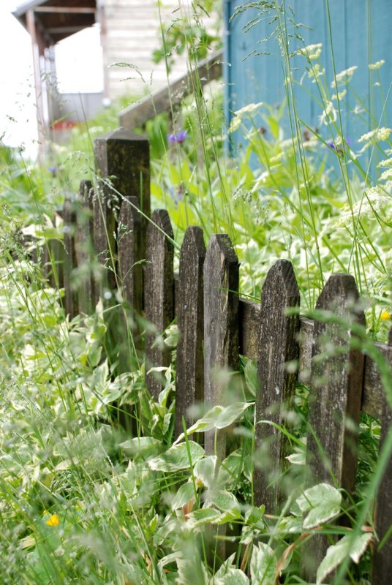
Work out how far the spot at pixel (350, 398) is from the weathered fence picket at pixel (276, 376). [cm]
23 cm

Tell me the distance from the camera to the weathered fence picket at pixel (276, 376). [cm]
191 cm

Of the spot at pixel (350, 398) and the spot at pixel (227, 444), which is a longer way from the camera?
the spot at pixel (227, 444)

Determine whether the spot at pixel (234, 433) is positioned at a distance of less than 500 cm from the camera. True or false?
true

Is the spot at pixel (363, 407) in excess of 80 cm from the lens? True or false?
true

